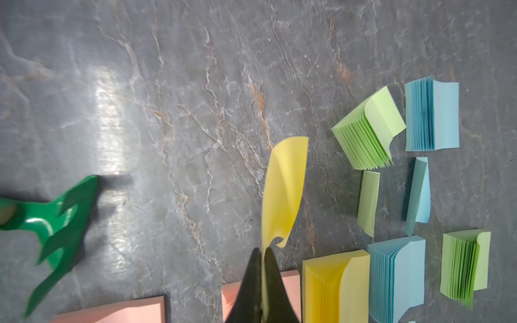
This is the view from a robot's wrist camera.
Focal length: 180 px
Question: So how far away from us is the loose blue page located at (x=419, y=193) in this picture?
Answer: It's roughly 0.223 m from the lens.

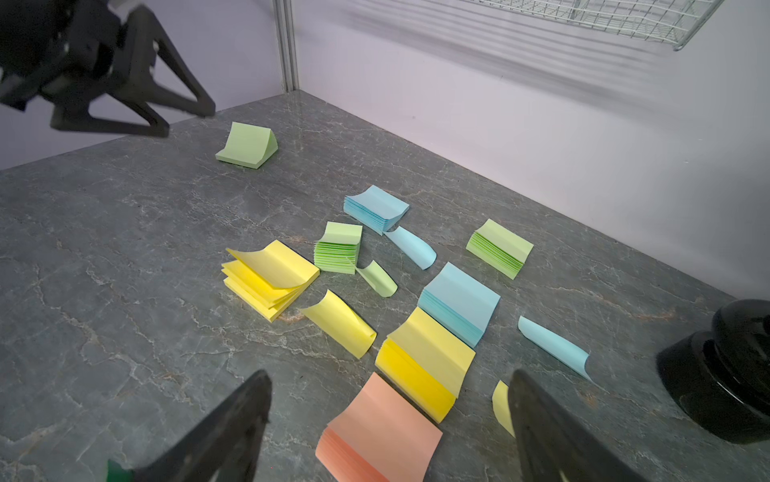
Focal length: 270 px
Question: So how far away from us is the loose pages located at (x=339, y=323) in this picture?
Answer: It's roughly 0.300 m from the lens.

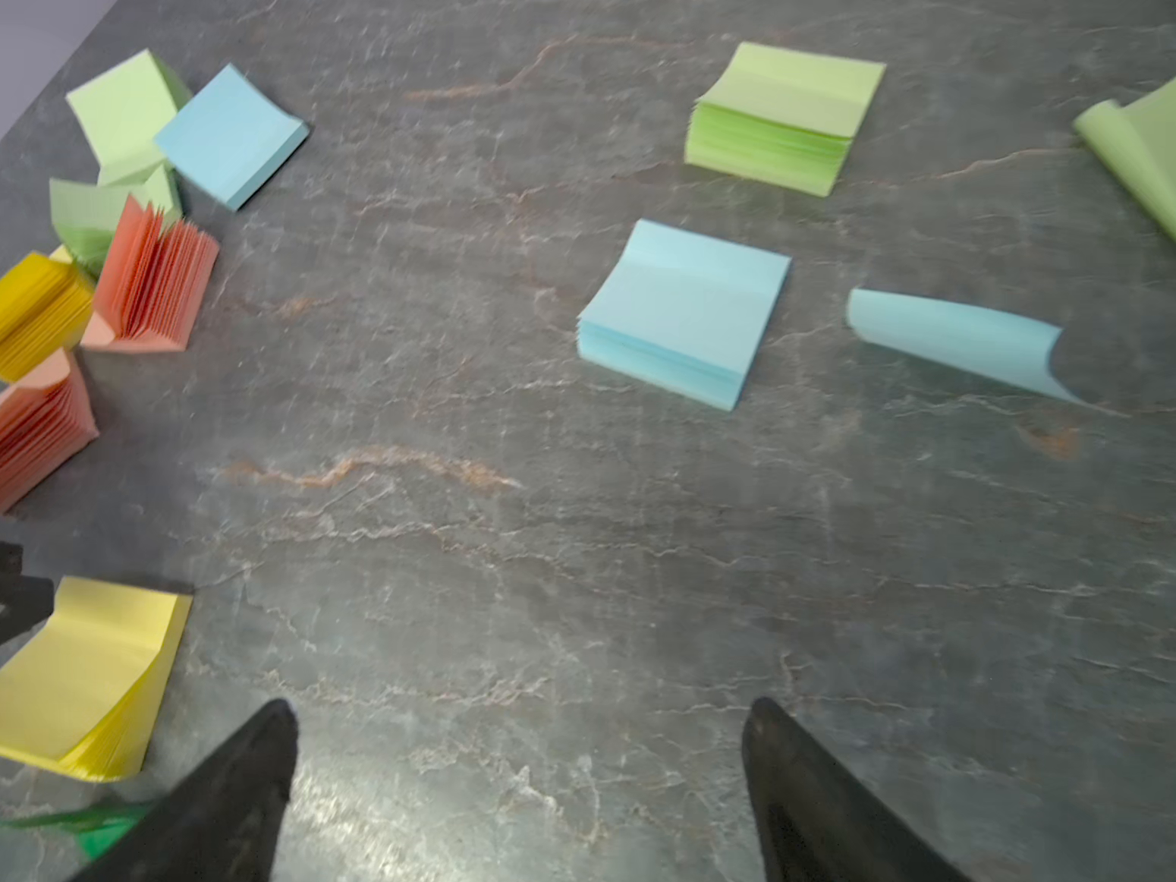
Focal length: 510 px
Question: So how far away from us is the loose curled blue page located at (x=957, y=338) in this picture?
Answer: It's roughly 0.221 m from the lens.

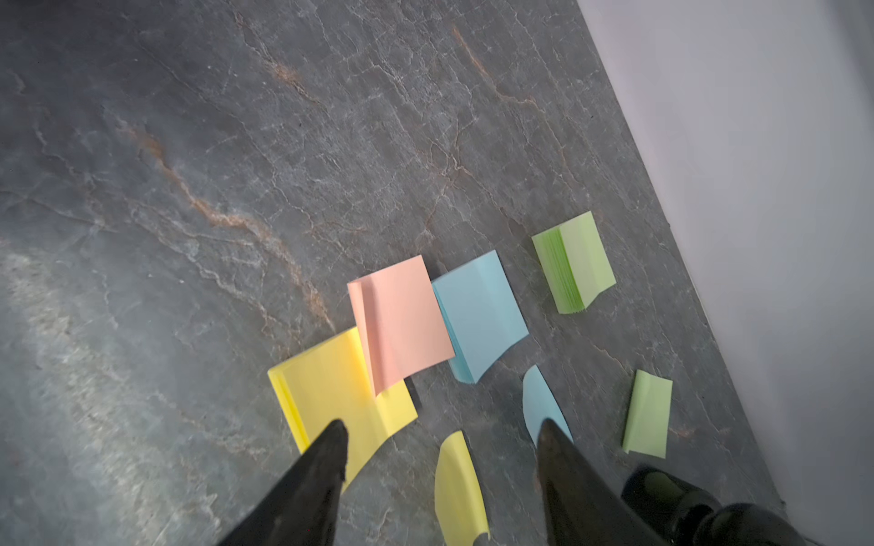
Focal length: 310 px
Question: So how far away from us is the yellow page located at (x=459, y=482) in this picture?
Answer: It's roughly 0.241 m from the lens.

